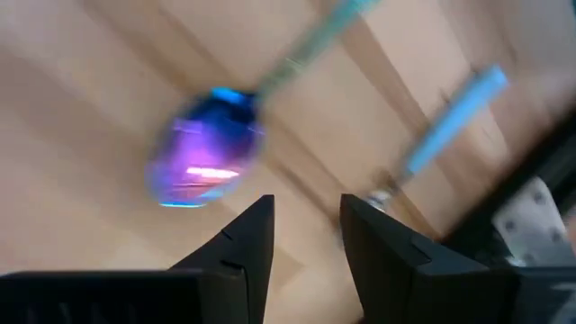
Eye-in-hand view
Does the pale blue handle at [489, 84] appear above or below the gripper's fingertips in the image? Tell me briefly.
The pale blue handle at [489, 84] appears above the gripper's fingertips in the image.
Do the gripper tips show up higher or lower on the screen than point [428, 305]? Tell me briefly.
The gripper tips are higher in the image.
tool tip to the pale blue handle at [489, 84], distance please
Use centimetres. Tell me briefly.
About 18 cm.
